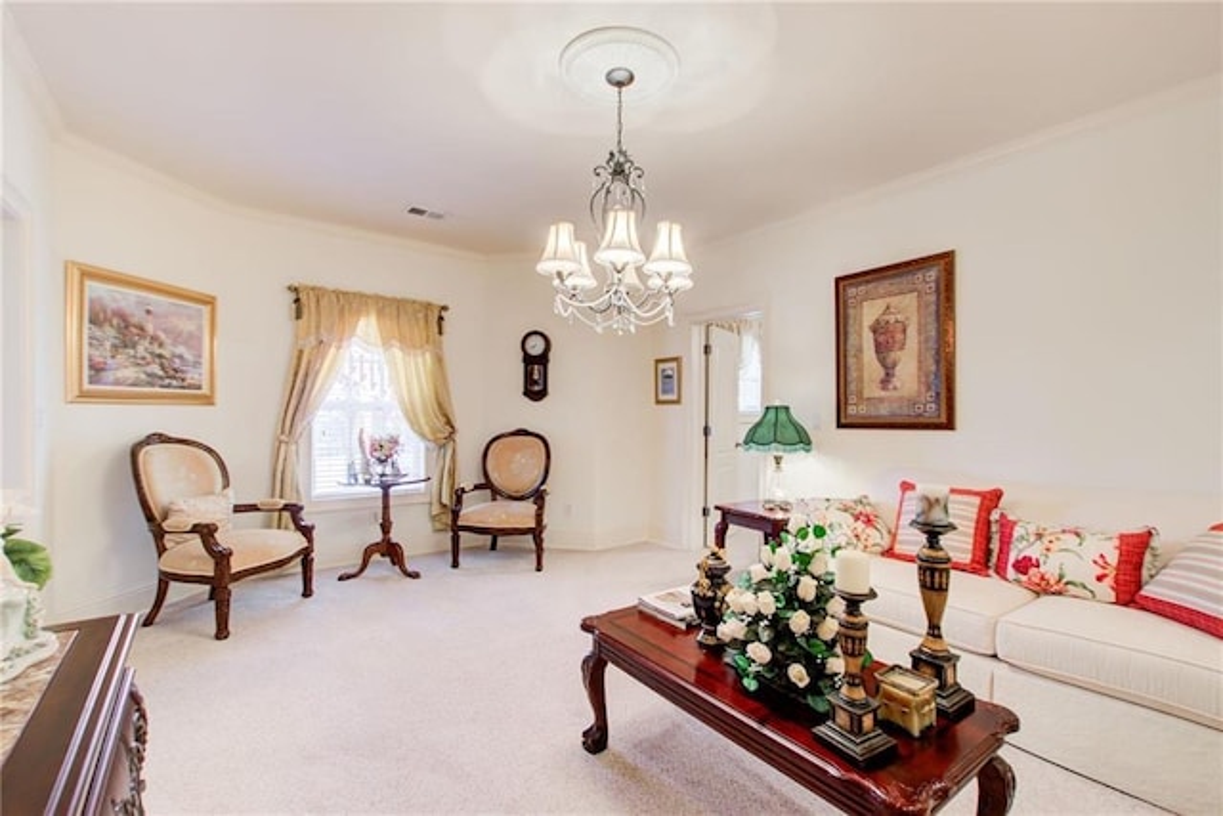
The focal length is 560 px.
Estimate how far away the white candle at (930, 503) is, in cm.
145.3
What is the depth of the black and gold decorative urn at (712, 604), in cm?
193.1
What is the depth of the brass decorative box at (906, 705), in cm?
141.2
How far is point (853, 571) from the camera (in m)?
1.294
